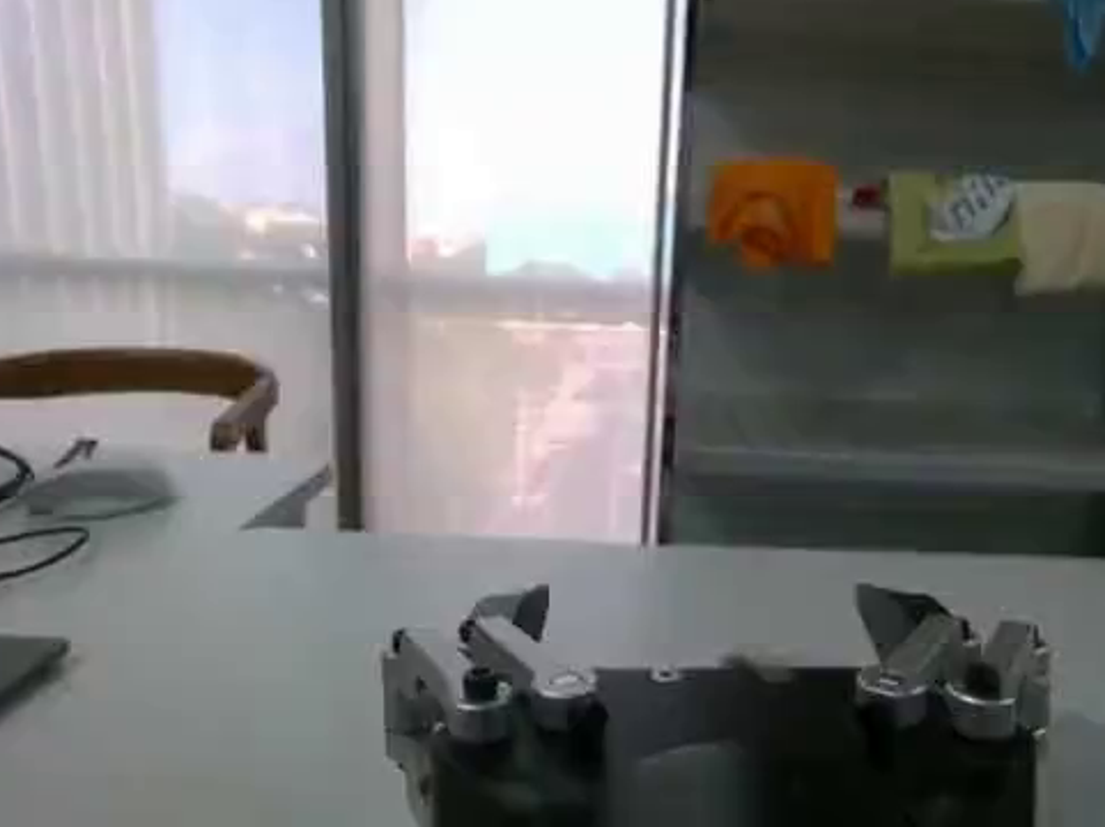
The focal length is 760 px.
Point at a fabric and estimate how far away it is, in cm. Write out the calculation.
Pixel: (775, 196)
Edges: (708, 213), (835, 213)
Span in pixels = 835 - 708 = 127 px
Real span ≈ 18.1 cm
Depth = focal length * real span / span in pixels = 760 * 18.1 / 127 = 108.3 cm
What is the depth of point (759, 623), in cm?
48.8
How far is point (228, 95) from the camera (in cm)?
163.2
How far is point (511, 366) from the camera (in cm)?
174.8
